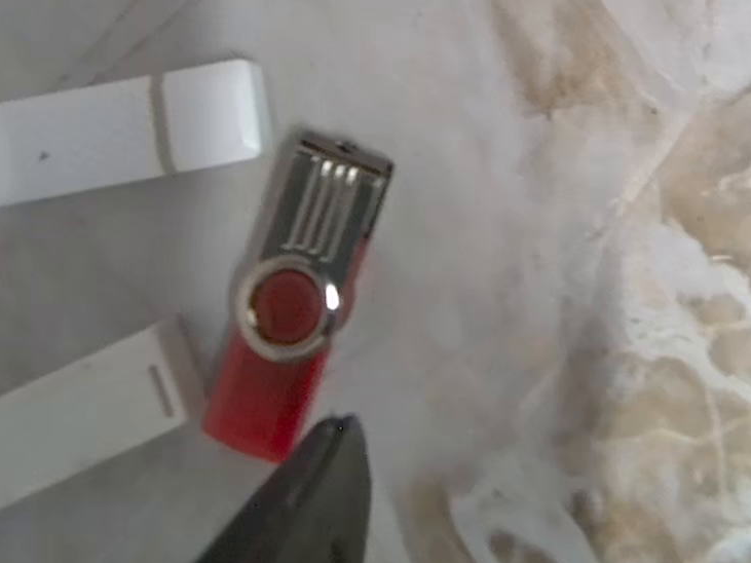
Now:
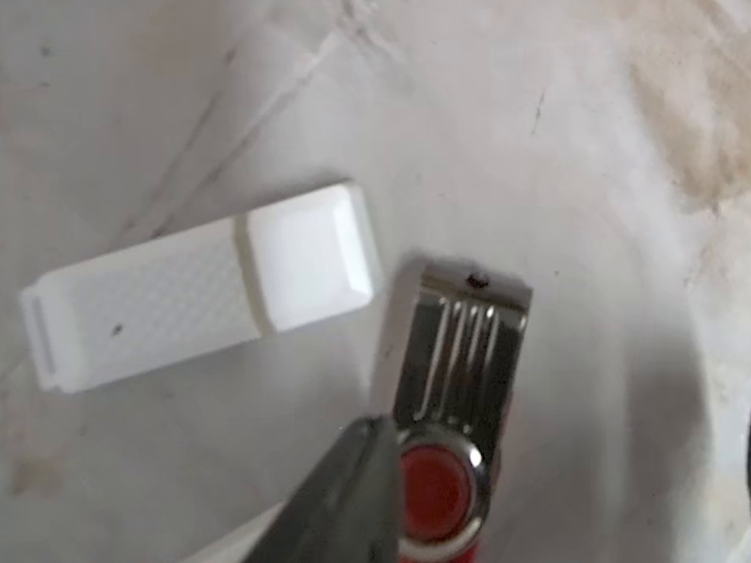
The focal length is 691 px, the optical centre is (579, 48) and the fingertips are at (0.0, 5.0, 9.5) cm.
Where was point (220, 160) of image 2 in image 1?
[146, 34]
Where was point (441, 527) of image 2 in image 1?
[292, 334]
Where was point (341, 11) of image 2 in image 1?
out of view
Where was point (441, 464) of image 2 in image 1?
[299, 285]
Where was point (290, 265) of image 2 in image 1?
[194, 119]
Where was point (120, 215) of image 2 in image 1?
[56, 70]
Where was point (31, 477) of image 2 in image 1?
out of view
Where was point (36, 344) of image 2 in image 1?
out of view
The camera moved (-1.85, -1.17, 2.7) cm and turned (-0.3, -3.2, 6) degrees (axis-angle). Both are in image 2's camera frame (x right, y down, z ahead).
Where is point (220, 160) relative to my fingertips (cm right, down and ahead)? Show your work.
Same point in image 1: (146, 34)
Lens distortion: small, but non-square pixels can throw off triangulation
Depth ≈ 10.9 cm
Right of the camera = (x - centre x) · depth / focal length = (220 - 579) · 10.9 / 691 = -5.7 cm
Down from the camera = (y - centre y) · depth / focal length = (160 - 48) · 10.9 / 691 = 1.8 cm
From the fingertips = (right, down, depth) - fingertips = (-5.7, 1.8, 10.9) - (0.0, 5.0, 9.5) = (-5.7, -3.2, 1.4) cm
Is that point where the fingertips would close? no
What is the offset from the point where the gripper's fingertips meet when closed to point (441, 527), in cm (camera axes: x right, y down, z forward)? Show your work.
Same point in image 1: (292, 334)
Lens distortion: small
With the camera's turn undone = (292, 334) rotated by (0.3, 3.2, -6) degrees = (367, 350)
Disparity in y = 350 - 527 = -177 px
Pixels from centre = 350 - 48 = 302 px
Depth = (focal length · move down - pixels from centre · move ahead) / disparity = (691 · (-1.17) - 302 · 2.7) / (-177) = (-808.47 - 815.4) / (-177) = -1623.87 / (-177) = 9.2 cm
Right of the camera ≈ -1.8 cm
Down from the camera ≈ 5.9 cm
From the fingertips = (right, down, depth) - fingertips = (-1.8, 5.9, 9.2) - (0.0, 5.0, 9.5) = (-1.8, 0.9, -0.3) cm
Is that point where the fingertips would close? yes
